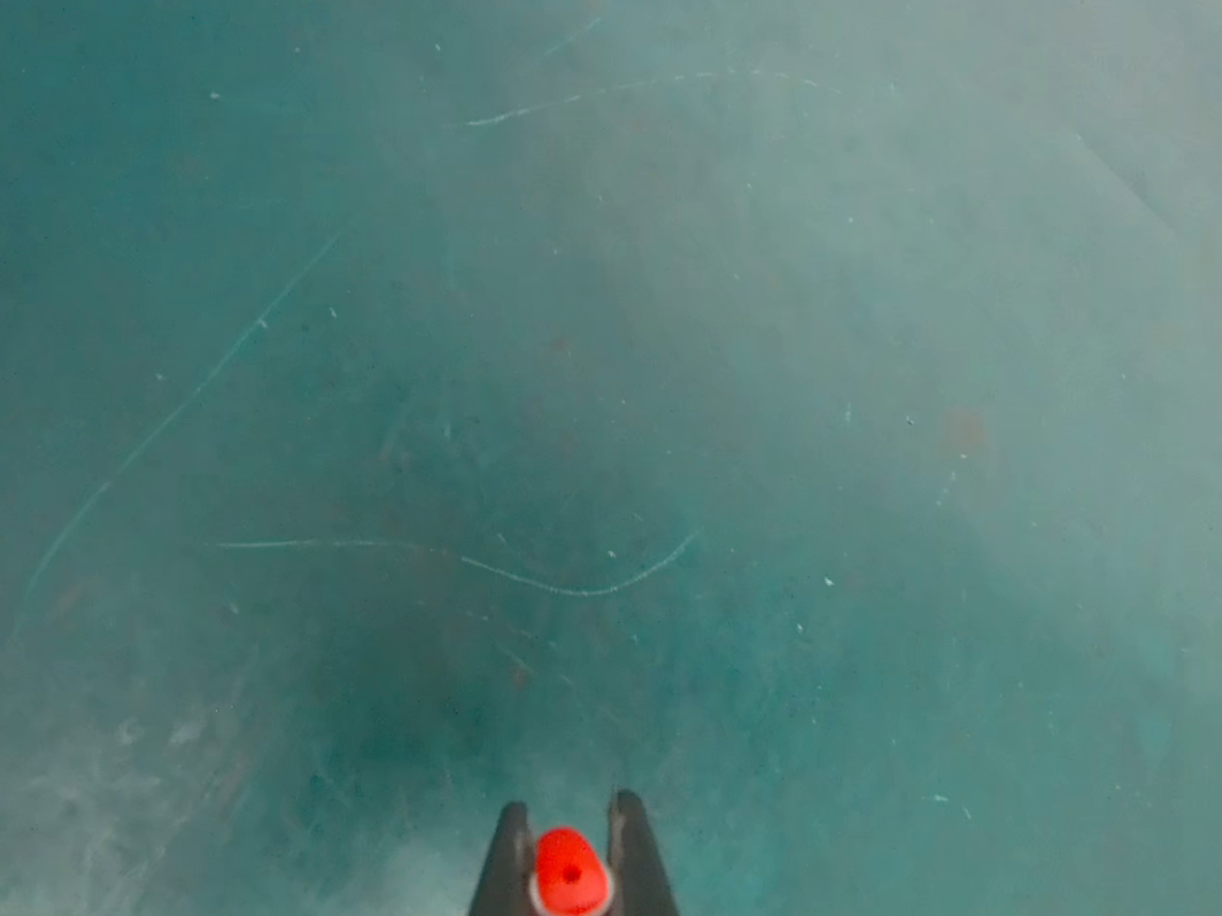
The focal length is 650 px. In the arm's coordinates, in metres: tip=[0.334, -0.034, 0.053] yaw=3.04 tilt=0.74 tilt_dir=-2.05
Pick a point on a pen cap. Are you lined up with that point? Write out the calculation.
Pen cap: at (570, 876)
Where the gripper would land if it went straight down: (489, 782)
Offset right in the picture ≈ -0.004 m
Offset up in the picture ≈ 0.003 m
Picture right, in the arm's axes = (cos(yaw), sin(yaw)) = (cos(3.04), sin(3.04)) = (-0.995, 0.101)
Picture up, in the arm's axes = (-sin(yaw), cos(yaw)) = (-0.101, -0.995)
Move = offset right × picture right + offset up × picture up = -0.004 × (-0.995, 0.101) + 0.003 × (-0.101, -0.995) = (0.004, -0.003) m
Goal = tip + move = (0.334, -0.034) + (0.004, -0.003) = (0.338, -0.037) m
Length of the move = √(0.004² + (-0.003)²) = 0.005 m
Lined up (within 0.02 m)? 0.005 < 0.02, so yes
